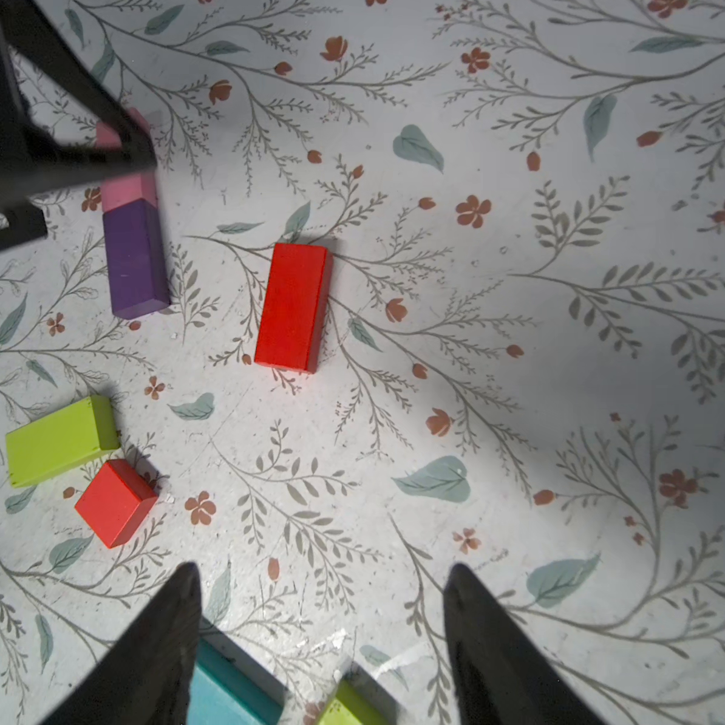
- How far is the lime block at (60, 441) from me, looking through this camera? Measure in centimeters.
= 22.4
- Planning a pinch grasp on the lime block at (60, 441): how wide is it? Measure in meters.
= 0.032
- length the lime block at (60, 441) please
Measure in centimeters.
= 6.3
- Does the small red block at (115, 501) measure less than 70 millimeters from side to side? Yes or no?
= Yes
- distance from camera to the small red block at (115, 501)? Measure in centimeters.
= 21.0
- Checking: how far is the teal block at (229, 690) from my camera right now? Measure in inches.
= 7.2
